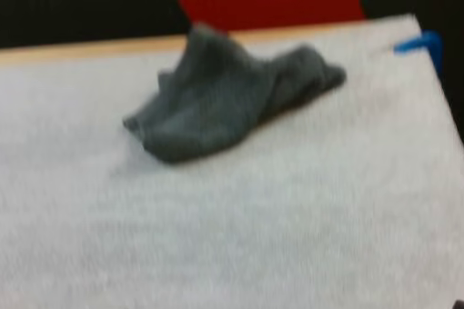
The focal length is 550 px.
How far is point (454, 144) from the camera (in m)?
0.505
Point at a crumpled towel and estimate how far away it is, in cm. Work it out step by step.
Location: (226, 95)
Opposite edges: (194, 27), (252, 130)
Apparent size = sqrt((252 - 194)^2 + (130 - 27)^2) = 118 px
Actual size ≈ 10.7 cm
Distance = focal length * actual size / apparent size = 550 * 10.7 / 118 = 49.9 cm
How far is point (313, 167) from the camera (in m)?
0.505
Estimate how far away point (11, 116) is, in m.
0.619
